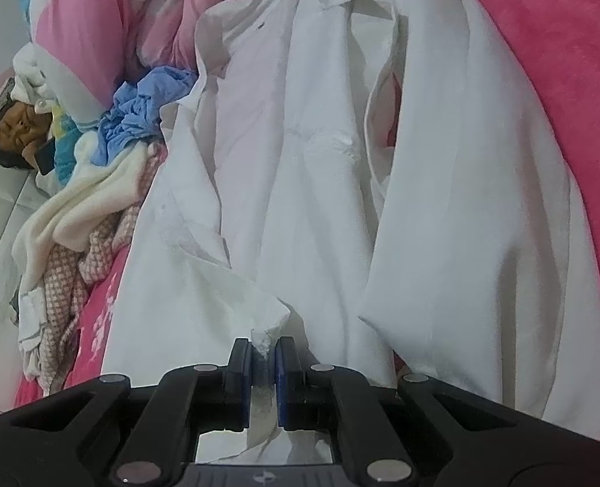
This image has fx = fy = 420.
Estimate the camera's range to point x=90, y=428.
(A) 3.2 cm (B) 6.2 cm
B
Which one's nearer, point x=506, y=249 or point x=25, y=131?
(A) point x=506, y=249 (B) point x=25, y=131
A
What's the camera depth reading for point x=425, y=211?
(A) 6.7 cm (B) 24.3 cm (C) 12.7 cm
C
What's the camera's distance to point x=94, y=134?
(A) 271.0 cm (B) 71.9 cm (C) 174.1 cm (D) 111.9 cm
B
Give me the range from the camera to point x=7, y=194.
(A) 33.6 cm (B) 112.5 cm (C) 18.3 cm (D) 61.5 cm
B
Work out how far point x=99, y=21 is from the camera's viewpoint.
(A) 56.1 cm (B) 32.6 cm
A
